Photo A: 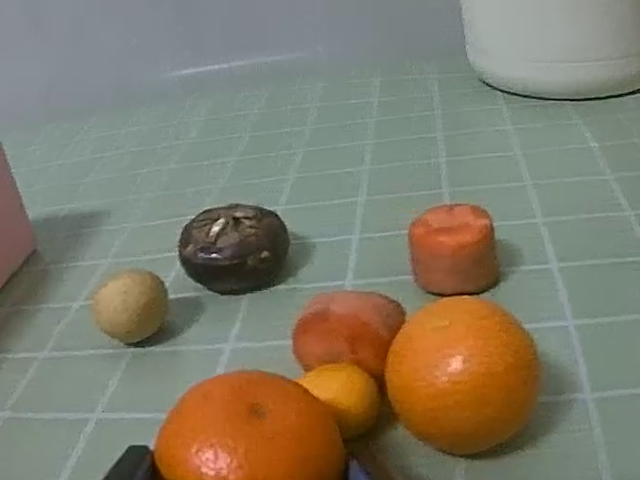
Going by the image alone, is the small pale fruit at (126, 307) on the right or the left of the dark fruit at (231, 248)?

left

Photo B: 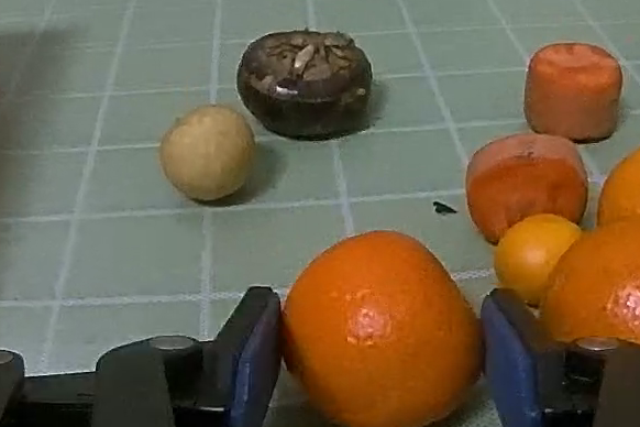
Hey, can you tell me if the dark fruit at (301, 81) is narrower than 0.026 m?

no

